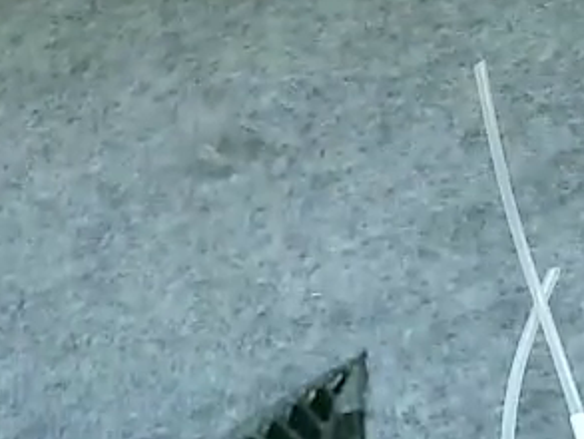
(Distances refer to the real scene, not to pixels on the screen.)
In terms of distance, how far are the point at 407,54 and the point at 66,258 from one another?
0.116m

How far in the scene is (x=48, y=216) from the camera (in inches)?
10.78

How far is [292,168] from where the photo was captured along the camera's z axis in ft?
0.853

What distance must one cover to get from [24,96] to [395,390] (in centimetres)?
16.3

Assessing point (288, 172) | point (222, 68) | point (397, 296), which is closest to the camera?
point (397, 296)

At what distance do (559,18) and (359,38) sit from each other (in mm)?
61

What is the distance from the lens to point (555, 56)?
10.12 inches

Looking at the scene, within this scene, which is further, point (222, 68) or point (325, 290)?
point (222, 68)

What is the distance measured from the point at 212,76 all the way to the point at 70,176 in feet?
0.173

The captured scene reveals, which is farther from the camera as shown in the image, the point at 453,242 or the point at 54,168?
the point at 54,168

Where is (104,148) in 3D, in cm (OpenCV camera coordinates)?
(-5.6, -2.1, 28.3)

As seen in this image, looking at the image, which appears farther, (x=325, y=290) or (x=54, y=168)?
(x=54, y=168)

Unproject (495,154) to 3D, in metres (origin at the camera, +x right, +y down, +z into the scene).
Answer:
(0.056, -0.018, 0.244)

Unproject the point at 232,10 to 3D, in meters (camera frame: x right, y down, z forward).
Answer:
(-0.019, -0.068, 0.302)

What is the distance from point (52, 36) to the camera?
1.040 feet

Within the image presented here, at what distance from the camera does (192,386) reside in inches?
9.09

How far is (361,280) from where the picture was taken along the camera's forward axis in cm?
23.4

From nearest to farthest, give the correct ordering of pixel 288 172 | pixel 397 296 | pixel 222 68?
pixel 397 296, pixel 288 172, pixel 222 68

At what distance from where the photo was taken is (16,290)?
0.262 metres

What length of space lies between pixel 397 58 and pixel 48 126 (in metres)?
0.111

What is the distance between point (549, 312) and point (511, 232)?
0.025 meters

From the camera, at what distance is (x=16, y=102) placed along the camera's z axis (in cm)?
30.4

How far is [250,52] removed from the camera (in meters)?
0.290
